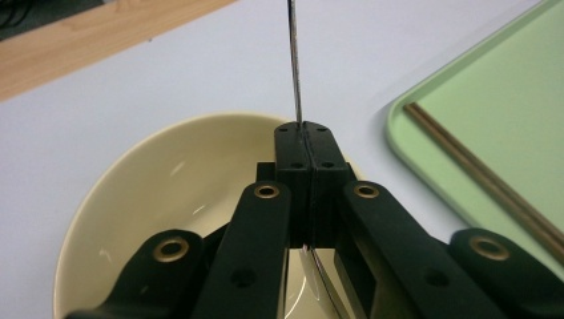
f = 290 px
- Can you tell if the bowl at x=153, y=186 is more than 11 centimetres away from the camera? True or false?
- true
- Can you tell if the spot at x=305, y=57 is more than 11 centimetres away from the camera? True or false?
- true
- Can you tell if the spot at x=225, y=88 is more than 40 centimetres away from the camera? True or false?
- false
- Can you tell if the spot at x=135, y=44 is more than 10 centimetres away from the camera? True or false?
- true
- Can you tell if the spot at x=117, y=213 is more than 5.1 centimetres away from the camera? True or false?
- true
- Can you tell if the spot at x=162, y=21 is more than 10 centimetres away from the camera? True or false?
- true
